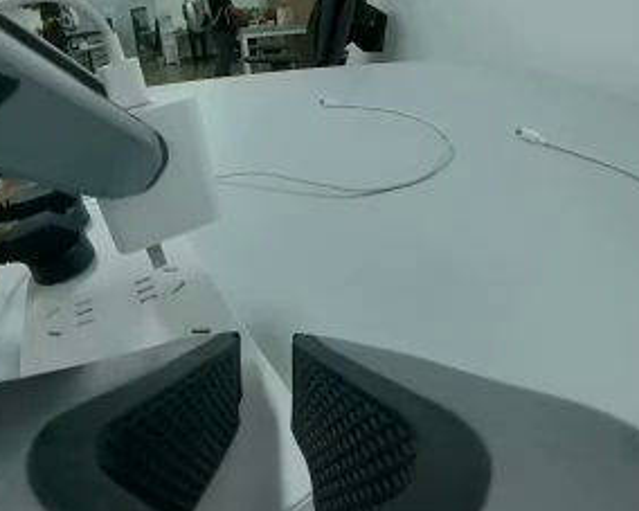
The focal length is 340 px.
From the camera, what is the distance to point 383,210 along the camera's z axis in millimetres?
249

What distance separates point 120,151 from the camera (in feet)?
0.271

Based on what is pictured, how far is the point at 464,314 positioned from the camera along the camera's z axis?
0.173 metres

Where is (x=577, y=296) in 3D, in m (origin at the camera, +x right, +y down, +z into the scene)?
(0.145, 0.029, 0.174)

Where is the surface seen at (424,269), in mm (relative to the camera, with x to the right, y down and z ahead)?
(61, 9, 200)

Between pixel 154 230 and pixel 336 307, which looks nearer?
pixel 154 230

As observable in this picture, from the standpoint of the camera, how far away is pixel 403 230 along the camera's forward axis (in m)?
0.229

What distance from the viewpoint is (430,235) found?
0.737ft

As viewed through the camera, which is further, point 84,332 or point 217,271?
point 217,271

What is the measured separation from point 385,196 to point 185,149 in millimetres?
186

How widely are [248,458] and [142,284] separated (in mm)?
105

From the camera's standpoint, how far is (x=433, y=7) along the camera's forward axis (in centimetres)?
126.1

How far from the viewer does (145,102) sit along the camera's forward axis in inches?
4.09

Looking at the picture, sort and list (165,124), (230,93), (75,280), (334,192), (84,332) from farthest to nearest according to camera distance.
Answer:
(230,93), (334,192), (75,280), (84,332), (165,124)

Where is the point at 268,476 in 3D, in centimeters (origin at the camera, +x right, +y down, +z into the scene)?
(-1.5, 7.4, 10.7)

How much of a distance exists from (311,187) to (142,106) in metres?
0.187

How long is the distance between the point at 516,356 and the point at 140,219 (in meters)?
0.171

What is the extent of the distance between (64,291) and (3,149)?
128 millimetres

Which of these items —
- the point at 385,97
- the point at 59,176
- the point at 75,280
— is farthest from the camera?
the point at 385,97

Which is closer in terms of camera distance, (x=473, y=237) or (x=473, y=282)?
(x=473, y=282)

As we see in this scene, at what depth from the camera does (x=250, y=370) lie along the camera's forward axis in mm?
139

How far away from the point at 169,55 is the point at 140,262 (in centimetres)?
586.0

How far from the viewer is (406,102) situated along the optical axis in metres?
0.490
